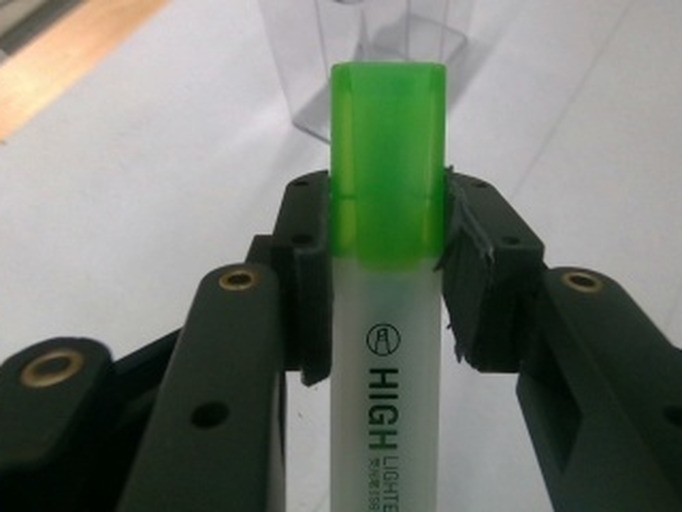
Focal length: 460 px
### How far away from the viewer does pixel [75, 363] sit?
Looks like 2.5 in.

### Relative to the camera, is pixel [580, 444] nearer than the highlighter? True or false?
true

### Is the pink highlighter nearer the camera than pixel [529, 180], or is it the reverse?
I can't spot any pink highlighter.

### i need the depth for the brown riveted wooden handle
This image doesn't seem to have a brown riveted wooden handle in it.

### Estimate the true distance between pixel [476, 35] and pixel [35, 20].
About 65.8 in.

